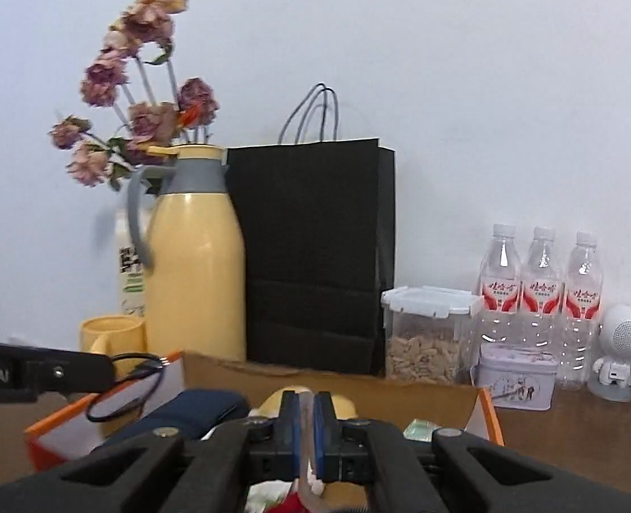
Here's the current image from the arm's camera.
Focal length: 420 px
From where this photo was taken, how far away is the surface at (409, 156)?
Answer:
626mm
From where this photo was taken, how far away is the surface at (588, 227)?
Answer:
528mm
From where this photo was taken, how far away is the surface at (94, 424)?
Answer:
302mm
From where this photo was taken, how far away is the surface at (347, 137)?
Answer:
659mm
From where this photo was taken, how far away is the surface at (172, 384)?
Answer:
423mm
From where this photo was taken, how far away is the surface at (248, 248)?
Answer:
628mm
